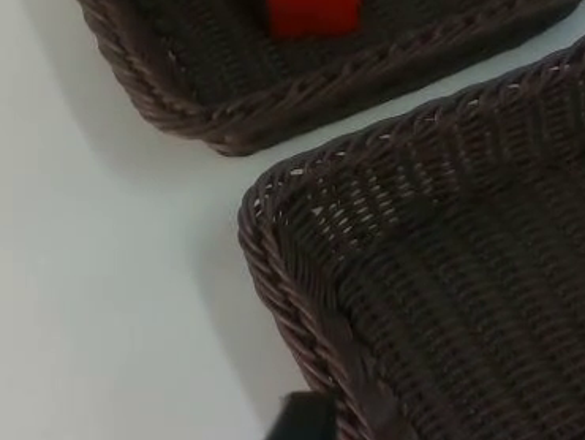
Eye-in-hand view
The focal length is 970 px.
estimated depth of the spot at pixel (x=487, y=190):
48.1 centimetres
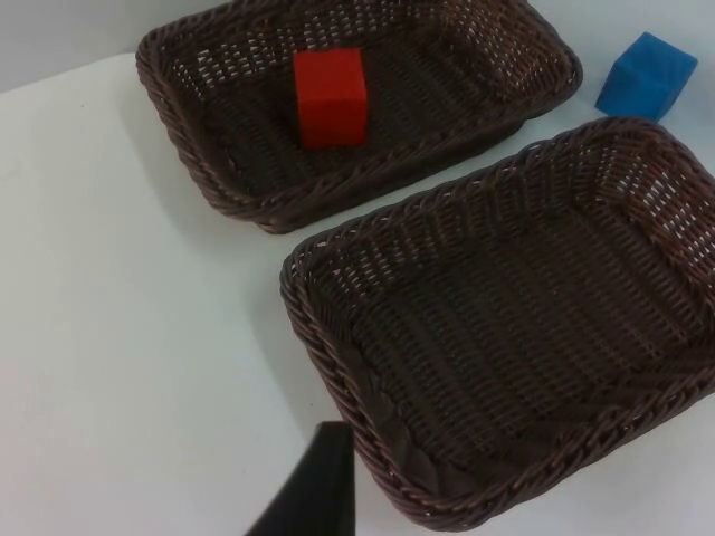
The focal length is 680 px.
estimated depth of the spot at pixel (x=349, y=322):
45.4 centimetres
